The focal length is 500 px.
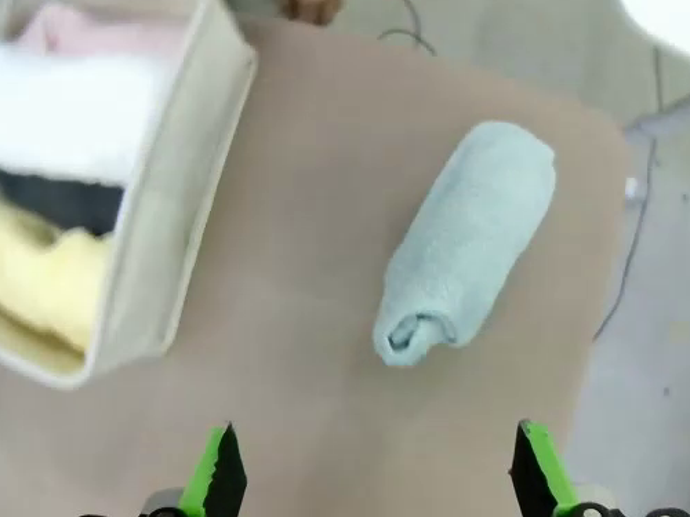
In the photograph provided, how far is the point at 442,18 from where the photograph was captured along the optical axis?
4.437 feet

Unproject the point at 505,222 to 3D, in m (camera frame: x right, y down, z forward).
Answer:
(0.096, -0.022, 0.291)

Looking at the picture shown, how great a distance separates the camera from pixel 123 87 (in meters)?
0.295

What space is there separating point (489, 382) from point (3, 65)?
472 millimetres

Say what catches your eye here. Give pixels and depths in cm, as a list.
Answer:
- pale teal towel (472,243): 25.4 cm
- table (300,388): 41.1 cm
- white towel (58,117): 29.9 cm

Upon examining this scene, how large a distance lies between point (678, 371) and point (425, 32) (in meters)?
1.301

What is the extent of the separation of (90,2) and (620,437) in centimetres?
161.2

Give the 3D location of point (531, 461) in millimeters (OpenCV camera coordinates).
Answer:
(48, 52, 115)

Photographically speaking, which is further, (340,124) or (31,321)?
(340,124)

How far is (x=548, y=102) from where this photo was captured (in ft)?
1.359

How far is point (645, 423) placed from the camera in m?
1.298

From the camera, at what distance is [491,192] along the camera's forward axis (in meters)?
0.308

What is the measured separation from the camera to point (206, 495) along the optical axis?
0.342ft

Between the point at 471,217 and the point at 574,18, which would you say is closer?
the point at 471,217

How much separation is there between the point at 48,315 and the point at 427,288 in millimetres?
274

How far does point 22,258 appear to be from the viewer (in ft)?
1.080

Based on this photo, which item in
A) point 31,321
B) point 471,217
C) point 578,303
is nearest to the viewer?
point 471,217

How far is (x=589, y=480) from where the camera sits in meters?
1.299
